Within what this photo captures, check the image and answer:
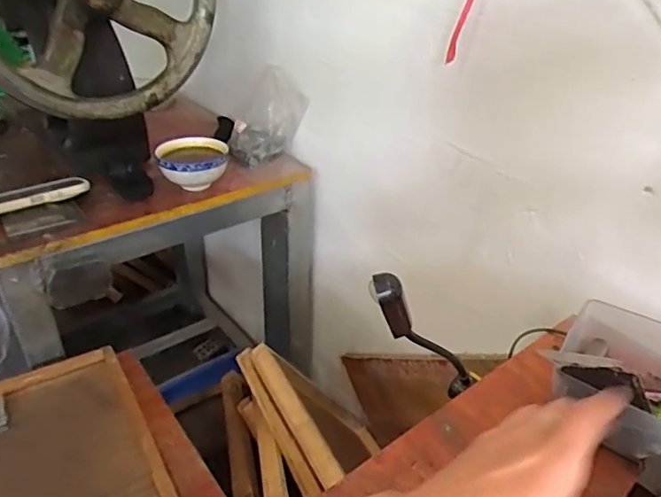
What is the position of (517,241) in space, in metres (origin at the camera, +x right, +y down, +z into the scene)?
(0.238, -0.009, 0.686)

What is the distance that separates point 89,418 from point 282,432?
287 millimetres

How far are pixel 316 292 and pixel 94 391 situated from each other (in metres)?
0.463

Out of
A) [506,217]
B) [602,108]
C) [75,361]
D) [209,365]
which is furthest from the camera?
[209,365]

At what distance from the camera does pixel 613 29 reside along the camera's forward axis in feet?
1.682

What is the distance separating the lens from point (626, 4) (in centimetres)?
49.2

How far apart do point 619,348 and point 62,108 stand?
0.766 meters

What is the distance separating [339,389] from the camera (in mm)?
1222

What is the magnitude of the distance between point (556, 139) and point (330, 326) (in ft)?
2.232

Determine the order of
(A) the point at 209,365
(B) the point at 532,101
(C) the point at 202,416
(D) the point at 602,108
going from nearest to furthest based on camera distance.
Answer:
(D) the point at 602,108, (B) the point at 532,101, (C) the point at 202,416, (A) the point at 209,365

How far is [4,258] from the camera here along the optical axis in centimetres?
70.8

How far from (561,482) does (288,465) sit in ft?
1.652

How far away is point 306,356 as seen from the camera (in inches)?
46.55

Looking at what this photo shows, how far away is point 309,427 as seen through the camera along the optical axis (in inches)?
27.93

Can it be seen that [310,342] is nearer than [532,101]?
No

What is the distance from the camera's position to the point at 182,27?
0.820 meters

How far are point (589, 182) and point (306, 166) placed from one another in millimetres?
503

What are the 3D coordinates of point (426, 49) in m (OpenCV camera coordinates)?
(0.121, -0.251, 0.681)

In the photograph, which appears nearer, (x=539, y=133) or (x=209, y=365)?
(x=539, y=133)

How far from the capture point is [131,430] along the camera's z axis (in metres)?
0.818

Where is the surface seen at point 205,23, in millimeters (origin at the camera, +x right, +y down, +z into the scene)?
(-194, -348, 839)

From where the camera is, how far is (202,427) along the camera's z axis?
1090 mm

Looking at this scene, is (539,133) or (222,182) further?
(222,182)
